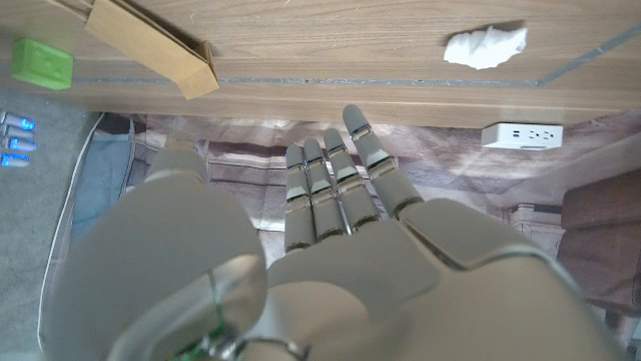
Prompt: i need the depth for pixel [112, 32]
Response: About 29.0 cm.

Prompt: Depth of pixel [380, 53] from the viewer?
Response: About 31.3 cm.

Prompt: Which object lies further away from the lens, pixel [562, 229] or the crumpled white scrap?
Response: Pixel [562, 229].

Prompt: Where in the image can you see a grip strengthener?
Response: Not in the image.

